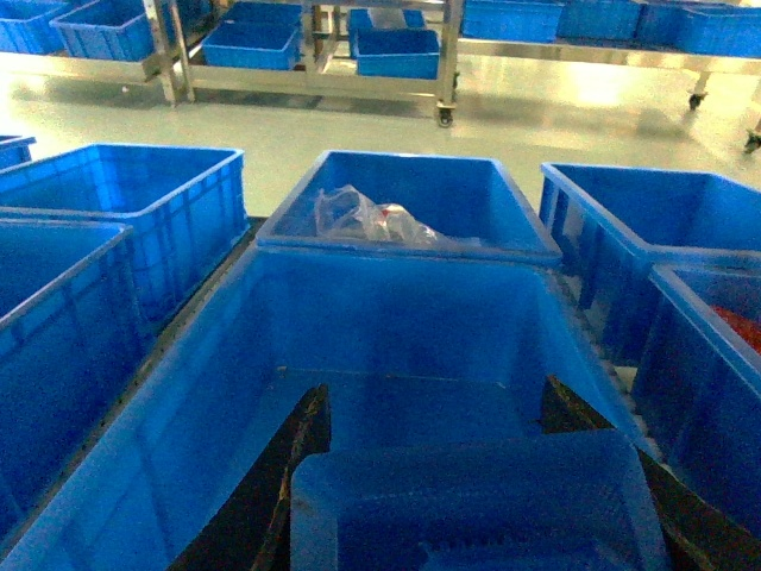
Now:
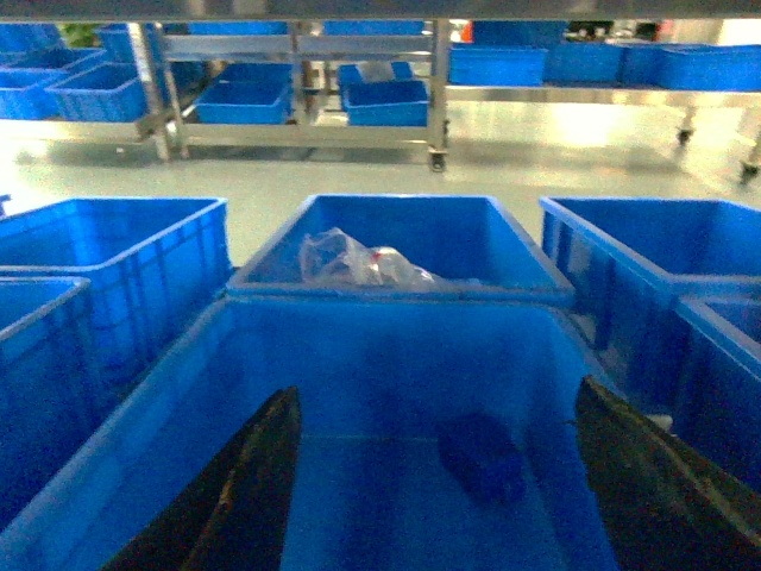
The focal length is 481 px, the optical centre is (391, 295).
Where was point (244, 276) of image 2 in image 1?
[270, 228]
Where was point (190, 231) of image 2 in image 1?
[212, 181]
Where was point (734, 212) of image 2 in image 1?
[723, 186]
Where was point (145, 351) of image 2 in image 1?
[174, 291]
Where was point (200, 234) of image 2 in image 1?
[220, 185]
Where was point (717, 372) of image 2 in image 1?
[676, 331]
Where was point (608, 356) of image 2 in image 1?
[590, 314]
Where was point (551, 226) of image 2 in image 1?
[549, 192]
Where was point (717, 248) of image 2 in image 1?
[704, 219]
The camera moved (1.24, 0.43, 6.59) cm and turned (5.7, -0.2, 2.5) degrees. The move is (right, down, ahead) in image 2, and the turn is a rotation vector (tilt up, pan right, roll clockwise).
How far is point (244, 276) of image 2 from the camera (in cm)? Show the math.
In image 1: (270, 228)
Lens distortion: small
Corrected for the turn = (270, 228) rotated by (-5.7, 0.2, -2.5) degrees = (271, 282)
Parallax in x = 271 − 244 = 27 px
Pixels from centre = 271 − 391 = -120 px
Depth = (focal length × move right − pixels from centre × move ahead) / parallax = (481 × 1.24 − (-120) × 6.59) / 27 = (596.44 − (-790.8)) / 27 = 1387.24 / 27 = 51.4 cm
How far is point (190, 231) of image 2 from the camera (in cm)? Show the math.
In image 1: (212, 181)
Lens distortion: small
Corrected for the turn = (212, 181) rotated by (-5.7, 0.2, -2.5) degrees = (213, 238)
Parallax in x = 213 − 190 = 23 px
Pixels from centre = 213 − 391 = -178 px
Depth = (focal length × move right − pixels from centre × move ahead) / parallax = (481 × 1.24 − (-178) × 6.59) / 23 = (596.44 − (-1173.02)) / 23 = 1769.46 / 23 = 76.9 cm
